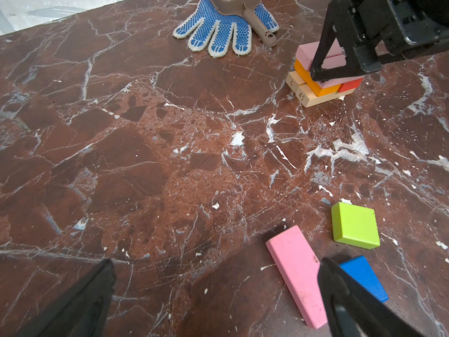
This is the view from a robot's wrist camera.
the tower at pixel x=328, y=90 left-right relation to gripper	right
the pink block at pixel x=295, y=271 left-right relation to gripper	right
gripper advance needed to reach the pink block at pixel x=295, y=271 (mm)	42
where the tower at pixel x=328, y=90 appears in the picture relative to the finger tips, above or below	above
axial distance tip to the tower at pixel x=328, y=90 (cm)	19.2
